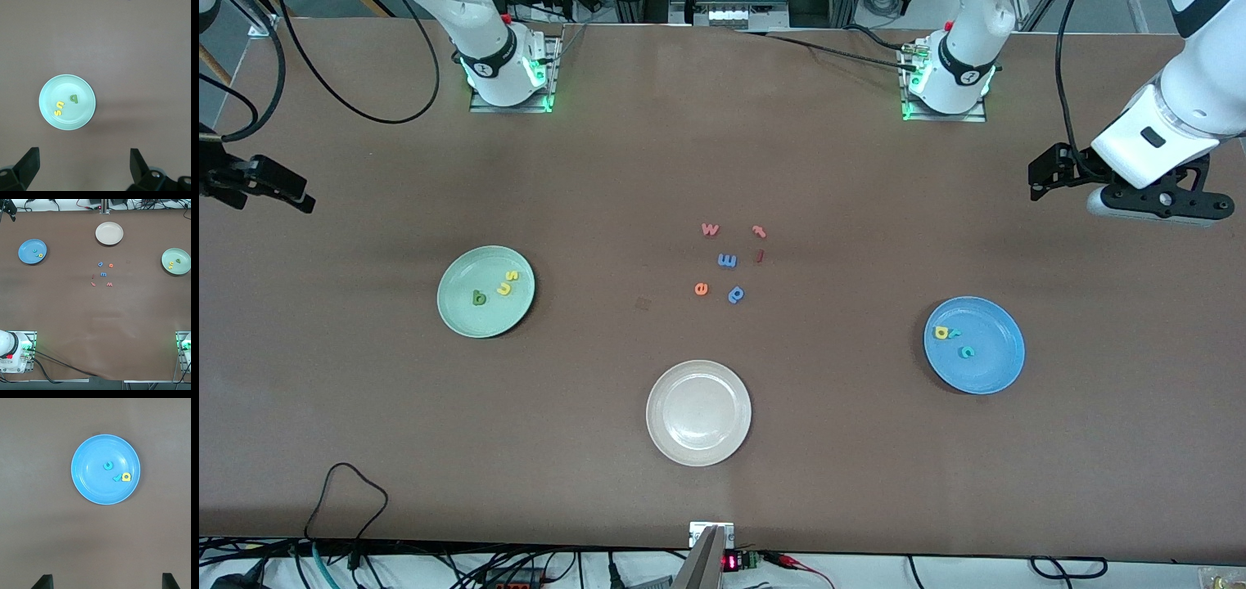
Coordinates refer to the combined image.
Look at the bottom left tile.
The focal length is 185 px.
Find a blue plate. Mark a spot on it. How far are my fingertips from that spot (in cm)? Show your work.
Where the fingertips would meet: at (108, 578), depth ≈ 16.4 cm
Blue plate: at (90, 482), depth ≈ 55.3 cm
Forward = object depth − fingertip depth = 55.3 − 16.4 = 38.9 cm
Right of the fingertips ≈ -7.9 cm
Down from the fingertips ≈ -13.9 cm
Total distance = √(forward² + right² + down²) = √(38.9² + (-7.9)² + (-13.9)²) = 42.1 cm
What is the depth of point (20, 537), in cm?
59.9
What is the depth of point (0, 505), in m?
0.580
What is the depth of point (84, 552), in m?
0.602
